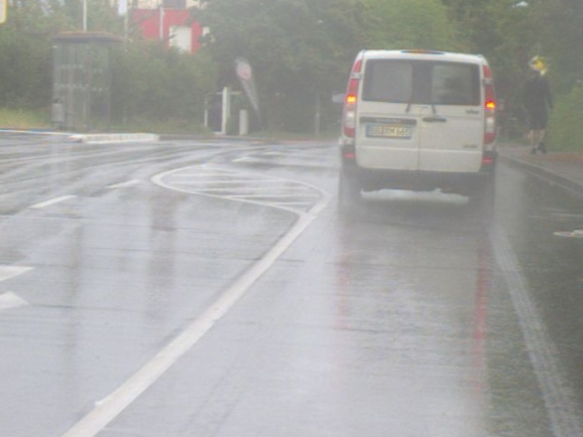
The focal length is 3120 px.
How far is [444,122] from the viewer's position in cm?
3552

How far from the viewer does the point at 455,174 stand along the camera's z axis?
117ft

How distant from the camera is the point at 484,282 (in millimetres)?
35603

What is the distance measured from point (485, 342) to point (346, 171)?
2506 mm

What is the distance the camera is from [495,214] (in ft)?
114

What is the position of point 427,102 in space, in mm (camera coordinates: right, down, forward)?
(1545, -1316, 35521)

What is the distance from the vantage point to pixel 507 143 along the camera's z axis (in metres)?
35.5

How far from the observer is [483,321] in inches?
1409

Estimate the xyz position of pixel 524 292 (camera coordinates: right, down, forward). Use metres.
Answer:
(2.65, 0.83, 35.43)

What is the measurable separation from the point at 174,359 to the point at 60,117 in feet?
207

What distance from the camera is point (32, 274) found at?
2269cm

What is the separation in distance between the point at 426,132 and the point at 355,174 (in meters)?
1.08

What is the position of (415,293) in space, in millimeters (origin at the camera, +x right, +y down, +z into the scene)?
(1419, 860, 35652)

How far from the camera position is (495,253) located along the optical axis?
117 ft

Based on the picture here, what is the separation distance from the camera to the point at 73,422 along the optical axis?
13.8m

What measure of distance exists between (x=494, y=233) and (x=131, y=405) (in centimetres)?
2117
